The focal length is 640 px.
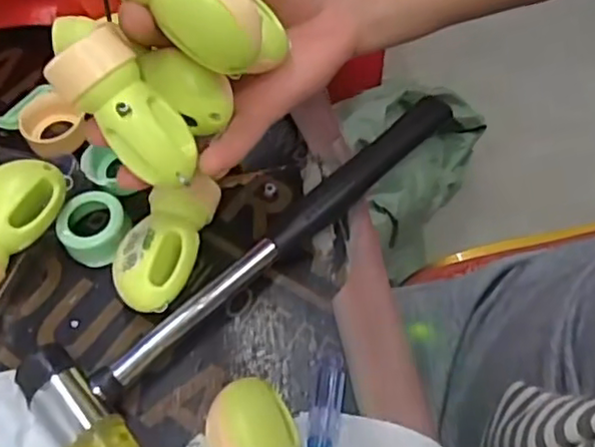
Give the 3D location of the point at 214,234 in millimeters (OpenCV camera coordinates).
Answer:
(-42, 4, 333)

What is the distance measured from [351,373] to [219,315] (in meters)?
0.069

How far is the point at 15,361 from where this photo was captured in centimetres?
30.6

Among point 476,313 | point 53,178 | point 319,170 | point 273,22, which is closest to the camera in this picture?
point 273,22

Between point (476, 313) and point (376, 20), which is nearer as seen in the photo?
point (376, 20)

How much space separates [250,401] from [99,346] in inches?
3.30

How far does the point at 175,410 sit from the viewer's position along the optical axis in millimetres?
297

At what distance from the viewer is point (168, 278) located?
30.1cm

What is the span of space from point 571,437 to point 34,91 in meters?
0.332

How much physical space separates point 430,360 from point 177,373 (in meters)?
0.237

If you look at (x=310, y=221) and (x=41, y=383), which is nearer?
(x=41, y=383)

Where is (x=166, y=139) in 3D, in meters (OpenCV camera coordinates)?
(-0.051, -0.034, 0.251)

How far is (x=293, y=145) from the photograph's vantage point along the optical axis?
14.37 inches

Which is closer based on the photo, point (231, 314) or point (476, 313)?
point (231, 314)

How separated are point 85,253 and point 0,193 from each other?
4.8 centimetres

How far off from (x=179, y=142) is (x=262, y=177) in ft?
0.339

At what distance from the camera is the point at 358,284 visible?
1.037ft

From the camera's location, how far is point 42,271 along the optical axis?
0.330m

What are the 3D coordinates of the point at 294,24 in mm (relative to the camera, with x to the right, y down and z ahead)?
(-1, -96, 297)

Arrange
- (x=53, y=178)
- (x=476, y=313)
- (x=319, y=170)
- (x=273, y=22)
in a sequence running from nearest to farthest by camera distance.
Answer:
(x=273, y=22)
(x=53, y=178)
(x=319, y=170)
(x=476, y=313)

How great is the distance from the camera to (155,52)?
0.273 meters

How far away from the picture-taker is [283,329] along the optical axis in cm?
31.3

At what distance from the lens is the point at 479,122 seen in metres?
1.010
